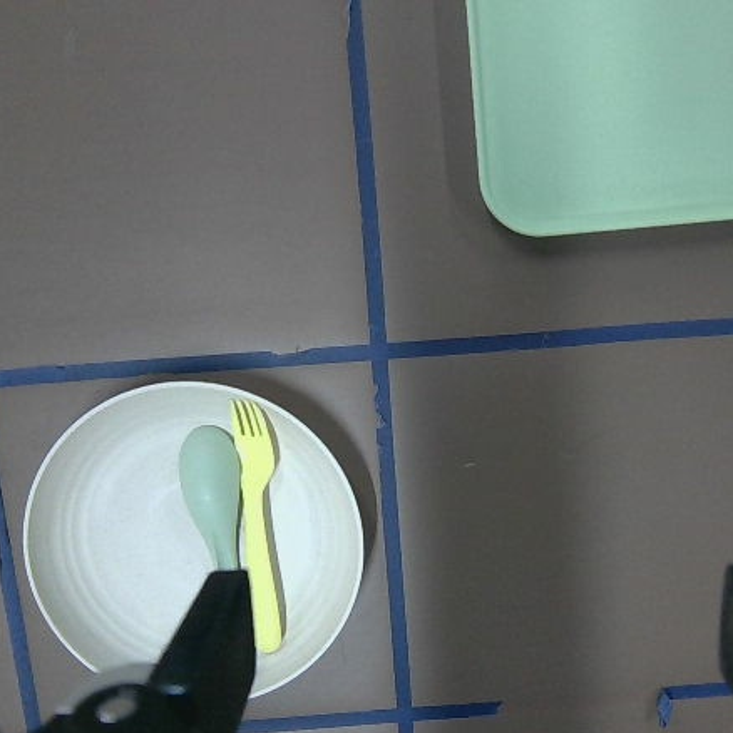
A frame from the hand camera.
Is the gap between the fingertips and the pale teal spoon located at (208, 464) smaller than 20 in? Answer yes or no. -> Yes
How far must you still advance to be level with the fork located at (253, 439)? In inches, please. -> 11.7 in
What is the projected distance from the fingertips to the plate located at (116, 551) along the approach direction? In inches, please. -> 11.8 in
Which way is the fork located at (253, 439) from the fingertips, left or right, and how far? In inches, please. -> 4.8 in to the left
gripper to the plate located at (116, 551): go left or go right? -> Left
